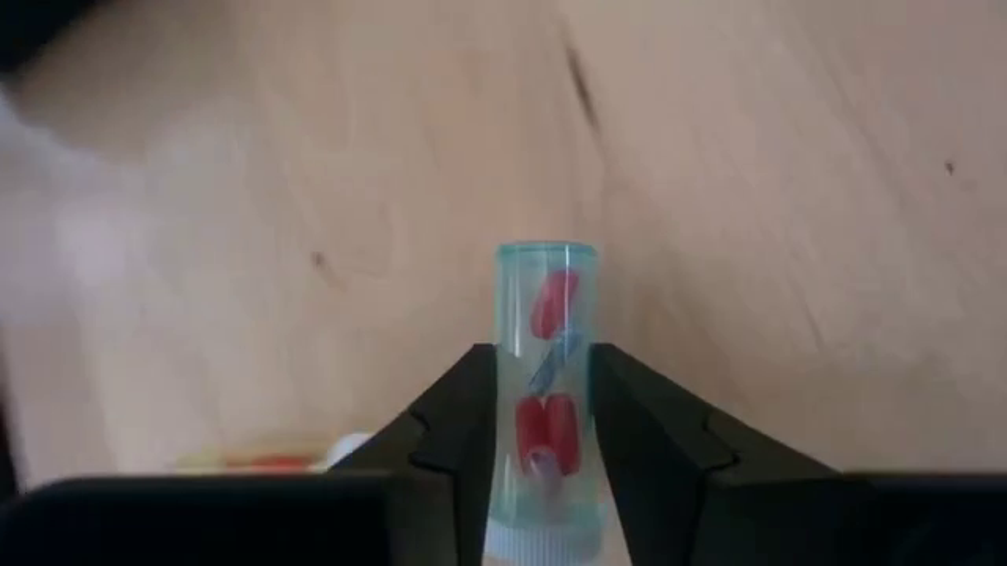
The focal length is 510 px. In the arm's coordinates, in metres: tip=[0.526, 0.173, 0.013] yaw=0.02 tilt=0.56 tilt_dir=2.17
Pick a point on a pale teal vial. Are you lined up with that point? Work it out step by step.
Pale teal vial: pixel (546, 337)
Spot straight below the gripper: (550, 368)
Gap right in the image ~ 0.001 m
Gap up in the image ~ 0.007 m
Image right, in the arm's axes = (cos(yaw), sin(yaw)) = (cos(0.02), sin(0.02)) = (1.000, 0.020)
Image up, in the arm's axes = (-sin(yaw), cos(yaw)) = (-0.020, 1.000)
Move = gap right * image right + gap up * image up = 0.001 * (1.000, 0.020) + 0.007 * (-0.020, 1.000) = (0.001, 0.007) m
Goal = tip + move = (0.526, 0.173) + (0.001, 0.007) = (0.527, 0.180) m
Length of the move = sqrt(0.001**2 + 0.007**2) = 0.007 m
Lined up (within 0.02 m)? 0.007 < 0.02, so yes
